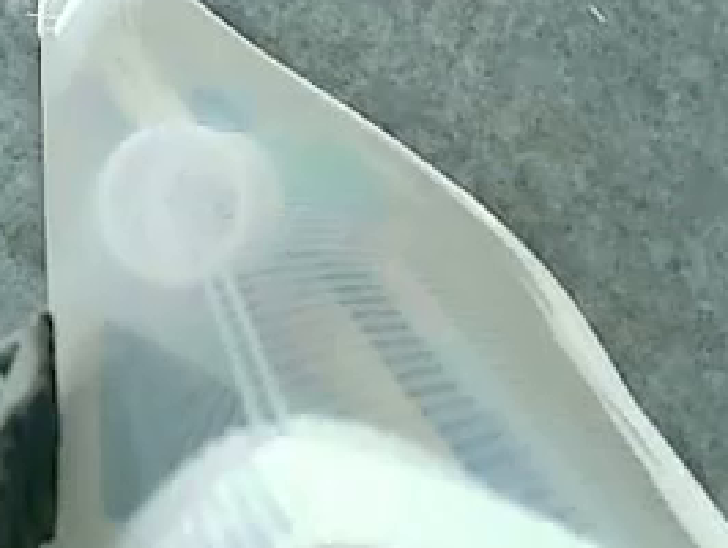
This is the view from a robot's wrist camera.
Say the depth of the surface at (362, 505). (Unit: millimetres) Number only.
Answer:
95
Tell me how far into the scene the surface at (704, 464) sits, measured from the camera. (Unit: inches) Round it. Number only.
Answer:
14
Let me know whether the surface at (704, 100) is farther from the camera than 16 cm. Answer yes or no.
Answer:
yes
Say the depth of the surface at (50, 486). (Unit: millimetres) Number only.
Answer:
125
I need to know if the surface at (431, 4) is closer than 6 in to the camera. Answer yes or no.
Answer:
no
